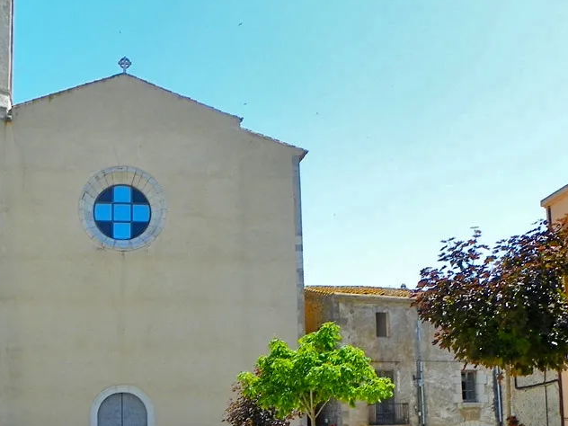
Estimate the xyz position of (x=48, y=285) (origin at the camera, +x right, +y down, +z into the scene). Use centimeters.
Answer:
(-792, 243, 3351)

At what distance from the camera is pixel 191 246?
35211mm

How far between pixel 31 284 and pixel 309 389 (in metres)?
16.2

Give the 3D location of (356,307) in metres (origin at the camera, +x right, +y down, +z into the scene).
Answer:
(2.66, 3.51, 37.81)

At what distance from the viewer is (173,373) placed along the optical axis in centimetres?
3403

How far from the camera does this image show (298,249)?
118ft

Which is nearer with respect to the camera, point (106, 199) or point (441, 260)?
point (441, 260)

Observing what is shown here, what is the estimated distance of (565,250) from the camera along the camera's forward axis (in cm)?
1200

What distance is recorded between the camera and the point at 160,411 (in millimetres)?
33653

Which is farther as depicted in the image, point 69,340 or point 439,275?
point 69,340

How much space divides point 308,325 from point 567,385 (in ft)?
38.6

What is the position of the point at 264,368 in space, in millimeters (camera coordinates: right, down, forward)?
(-401, 3222, 20931)

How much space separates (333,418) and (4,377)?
38.8 ft

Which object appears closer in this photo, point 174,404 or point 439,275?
point 439,275

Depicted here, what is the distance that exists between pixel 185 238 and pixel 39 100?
23.0ft

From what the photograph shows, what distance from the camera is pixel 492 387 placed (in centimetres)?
3940

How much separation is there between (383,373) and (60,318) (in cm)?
1223

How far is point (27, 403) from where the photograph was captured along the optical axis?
107 feet

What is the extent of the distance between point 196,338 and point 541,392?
11.3 metres

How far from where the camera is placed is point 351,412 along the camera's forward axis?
3651 centimetres

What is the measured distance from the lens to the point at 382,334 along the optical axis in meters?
38.2
